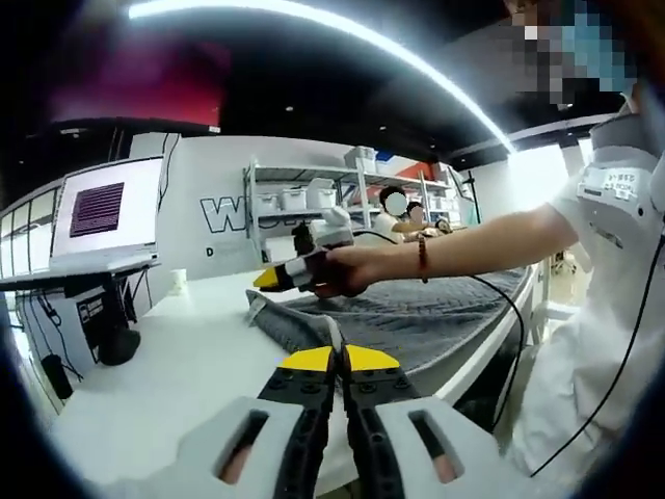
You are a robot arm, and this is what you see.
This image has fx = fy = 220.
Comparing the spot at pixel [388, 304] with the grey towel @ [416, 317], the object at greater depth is the spot at pixel [388, 304].
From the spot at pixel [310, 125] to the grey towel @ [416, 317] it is 3.4 m.
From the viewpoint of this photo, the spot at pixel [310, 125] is 3.0 m away.
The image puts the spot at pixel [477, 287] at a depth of 0.3 m.
